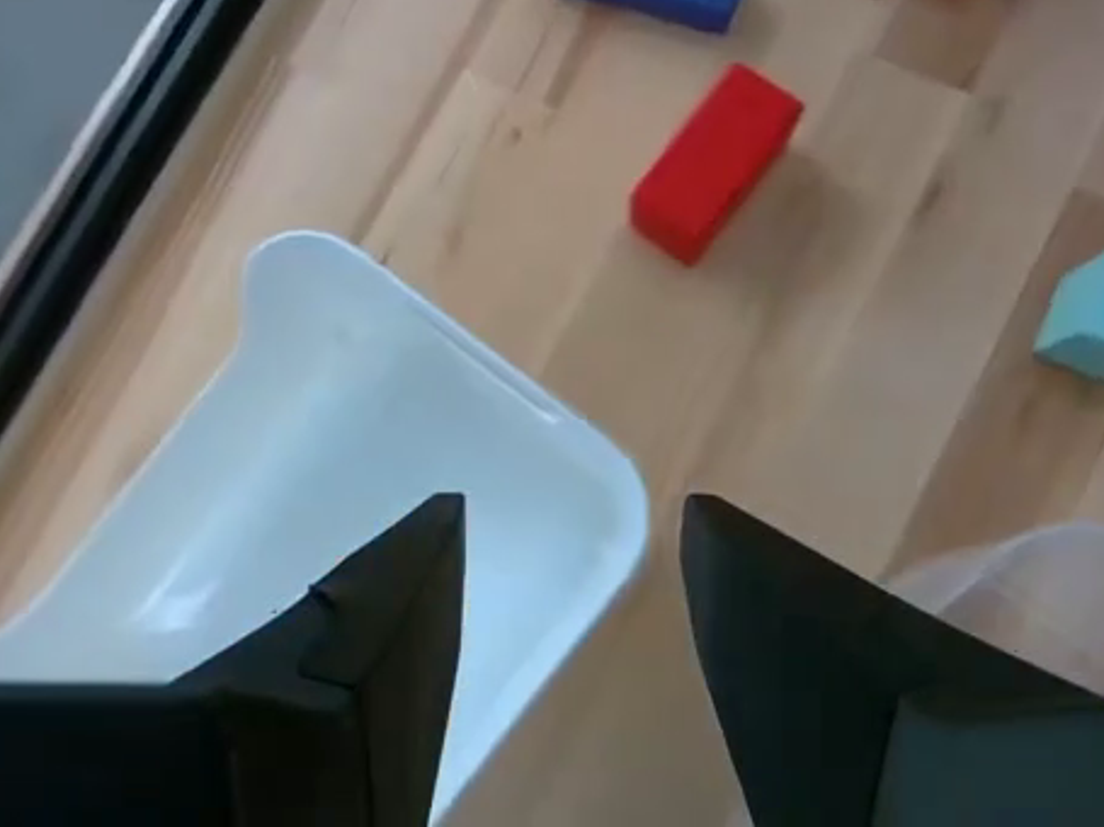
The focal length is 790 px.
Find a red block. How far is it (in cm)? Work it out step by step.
Location: (733, 137)
Endpoints: (653, 242), (772, 86)
Span in the image = sqrt((772 - 653)^2 + (242 - 86)^2) = 196 px
Real span: about 6.5 cm
Depth = focal length * real span / span in the image = 790 * 6.5 / 196 = 26.2 cm
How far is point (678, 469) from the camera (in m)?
0.28
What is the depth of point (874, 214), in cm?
28.2
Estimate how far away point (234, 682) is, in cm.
5.9
